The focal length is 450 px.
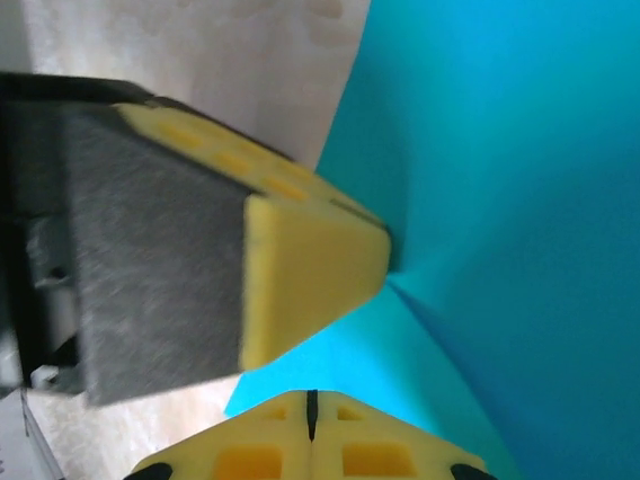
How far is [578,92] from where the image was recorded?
7.4 cm

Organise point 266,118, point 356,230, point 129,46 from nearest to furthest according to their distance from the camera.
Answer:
point 356,230 < point 266,118 < point 129,46

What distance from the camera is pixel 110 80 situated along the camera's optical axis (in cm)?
10.4

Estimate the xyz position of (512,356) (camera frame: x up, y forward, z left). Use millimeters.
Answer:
(-23, 88, -38)

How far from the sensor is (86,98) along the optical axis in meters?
0.10

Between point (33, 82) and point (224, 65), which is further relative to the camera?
point (224, 65)

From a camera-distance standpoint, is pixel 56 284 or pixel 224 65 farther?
pixel 224 65

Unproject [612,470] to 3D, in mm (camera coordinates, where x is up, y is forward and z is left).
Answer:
(-40, 77, -51)

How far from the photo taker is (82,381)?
87 mm

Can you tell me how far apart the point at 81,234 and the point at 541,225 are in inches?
3.23

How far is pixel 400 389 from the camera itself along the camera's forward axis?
0.358ft

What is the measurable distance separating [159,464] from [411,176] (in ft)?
0.24

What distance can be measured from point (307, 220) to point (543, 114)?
0.05m

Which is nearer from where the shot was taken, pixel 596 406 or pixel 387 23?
pixel 596 406

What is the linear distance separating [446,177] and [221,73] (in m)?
0.09

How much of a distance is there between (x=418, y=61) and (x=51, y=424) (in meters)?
0.55

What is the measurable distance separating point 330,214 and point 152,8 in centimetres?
14.8

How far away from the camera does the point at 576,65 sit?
74 millimetres

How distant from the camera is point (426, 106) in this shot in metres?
0.10

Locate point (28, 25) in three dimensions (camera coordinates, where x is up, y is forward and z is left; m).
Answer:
(0.162, 0.330, 0.220)

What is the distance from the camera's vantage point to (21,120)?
76mm

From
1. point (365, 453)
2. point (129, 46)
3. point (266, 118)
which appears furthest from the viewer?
point (129, 46)

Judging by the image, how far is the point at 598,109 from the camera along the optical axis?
72 millimetres
